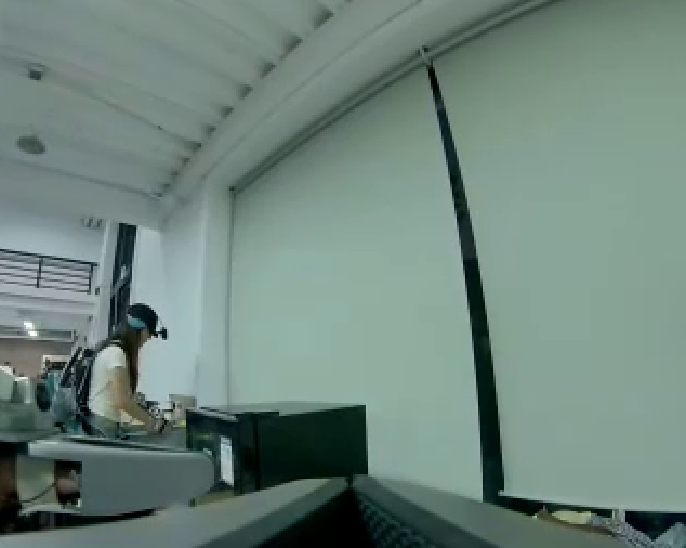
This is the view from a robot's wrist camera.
Depth to pixel [284, 224], please.
About 1.99m
Depth to pixel [388, 74], please.
About 1.60m
Depth to pixel [53, 308], please.
About 5.22m
Depth to pixel [585, 252], please.
About 0.91m
Depth to pixel [436, 204], please.
About 1.30m
Depth to pixel [405, 191], please.
About 1.41m
How far do you reckon pixel [284, 224] is from pixel [388, 74]?
About 1.02m
